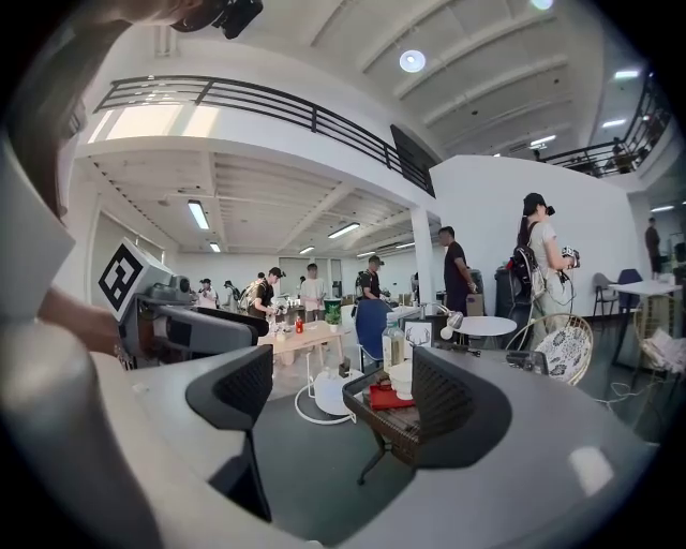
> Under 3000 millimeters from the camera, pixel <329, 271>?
Nope
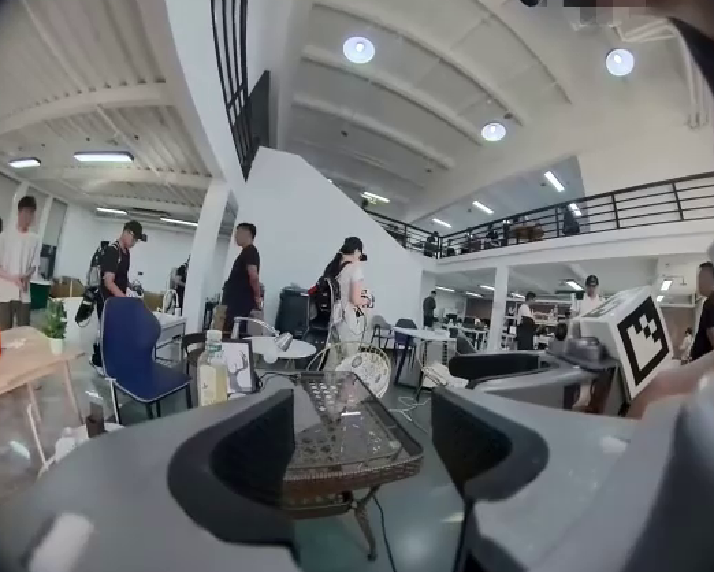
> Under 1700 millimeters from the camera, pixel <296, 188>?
Nope
